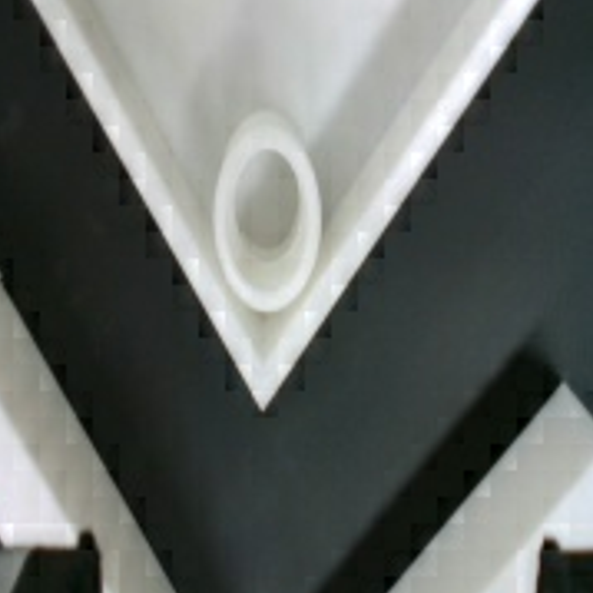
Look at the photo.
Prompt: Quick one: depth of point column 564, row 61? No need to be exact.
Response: 18 centimetres

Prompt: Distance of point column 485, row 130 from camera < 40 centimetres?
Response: yes

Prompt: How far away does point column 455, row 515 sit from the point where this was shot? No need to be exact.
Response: 20 centimetres

